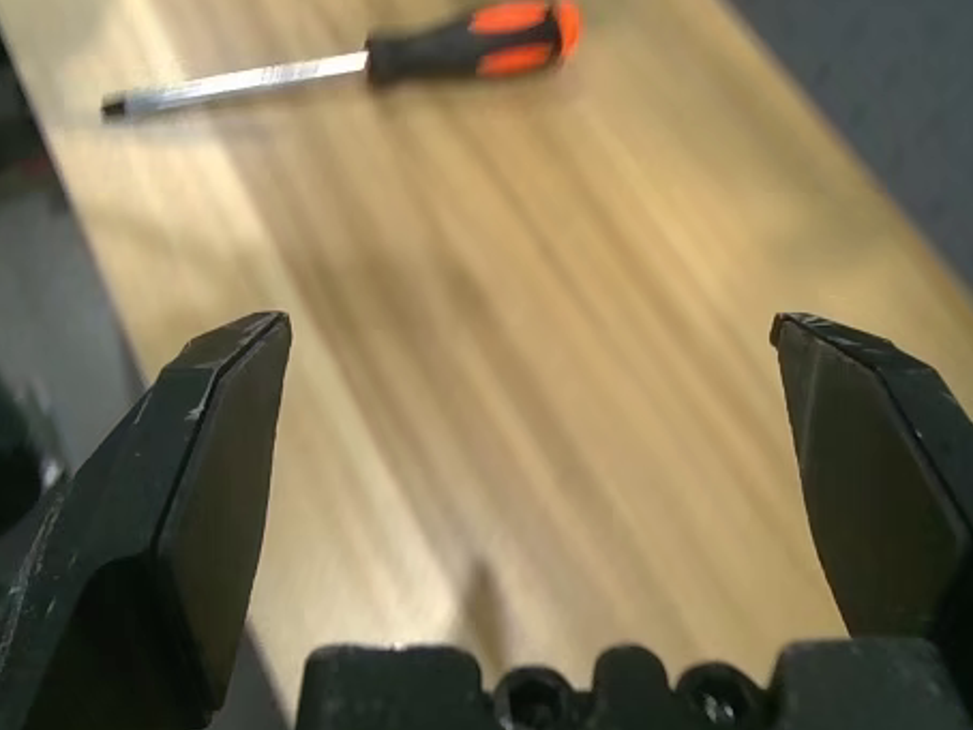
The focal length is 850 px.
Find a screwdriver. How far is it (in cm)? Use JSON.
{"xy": [515, 37], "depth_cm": 32.3}
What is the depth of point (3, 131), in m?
0.966
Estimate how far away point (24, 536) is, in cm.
51.1
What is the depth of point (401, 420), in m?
0.254
